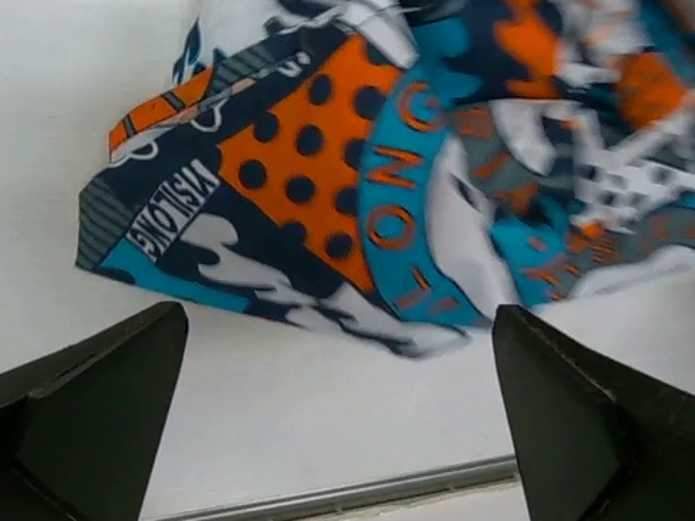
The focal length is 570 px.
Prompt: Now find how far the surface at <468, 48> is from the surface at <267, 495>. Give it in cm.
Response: 32.6 cm

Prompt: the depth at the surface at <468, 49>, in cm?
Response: 26.1 cm

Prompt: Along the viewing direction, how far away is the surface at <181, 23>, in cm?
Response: 25.5 cm

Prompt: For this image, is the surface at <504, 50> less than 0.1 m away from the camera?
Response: no

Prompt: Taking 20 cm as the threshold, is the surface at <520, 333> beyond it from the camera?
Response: no

